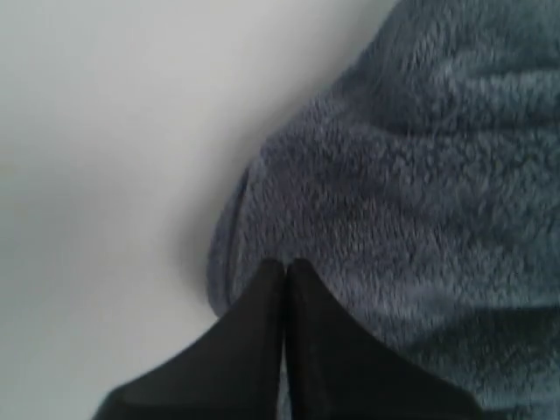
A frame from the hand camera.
farther of the towel at x=410, y=174 and the spot at x=210, y=88: spot at x=210, y=88
deeper of the spot at x=546, y=206 and the spot at x=402, y=329: spot at x=402, y=329
nearest to cam (the spot at x=493, y=186|the spot at x=100, y=294): spot at x=493, y=186
the towel at x=410, y=174 to the spot at x=402, y=329 dist (cm): 6.4
depth of the spot at x=393, y=354 (cm): 7.1
the spot at x=42, y=151 distance from viewpoint (cm): 22.4
